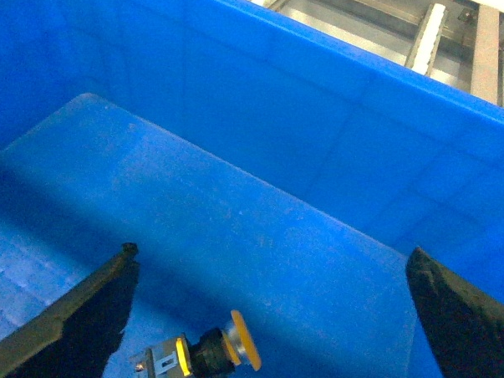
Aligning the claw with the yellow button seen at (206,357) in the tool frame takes 3.1 cm left and 12.5 cm down.
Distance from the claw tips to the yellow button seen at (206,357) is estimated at 13.8 cm.
